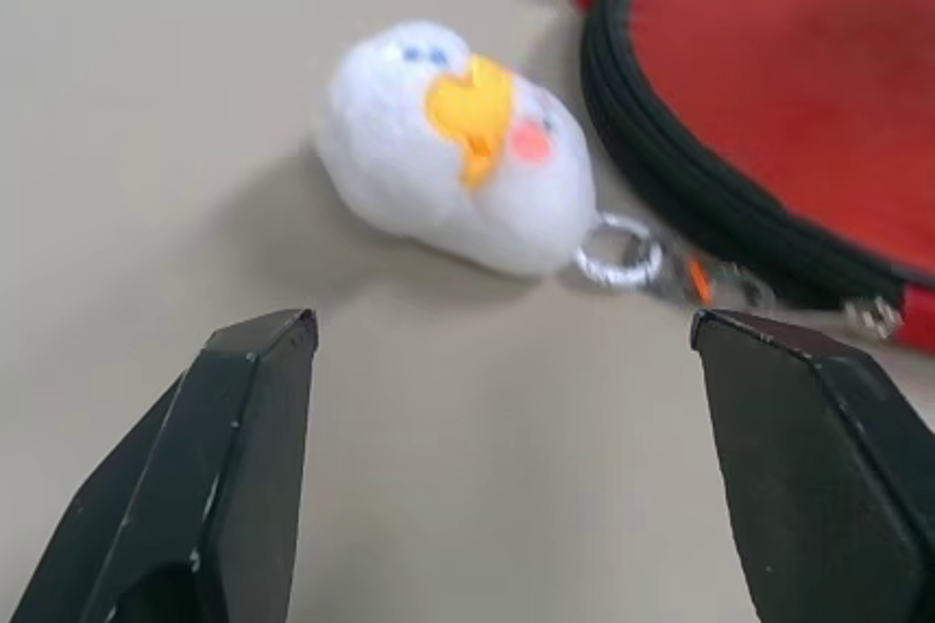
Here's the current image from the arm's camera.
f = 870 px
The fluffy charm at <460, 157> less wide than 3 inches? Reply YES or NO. YES
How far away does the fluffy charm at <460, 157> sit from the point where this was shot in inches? The camera is 6.8 inches from the fluffy charm at <460, 157>.
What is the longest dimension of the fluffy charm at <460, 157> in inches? Around 2.5 inches, longest side.
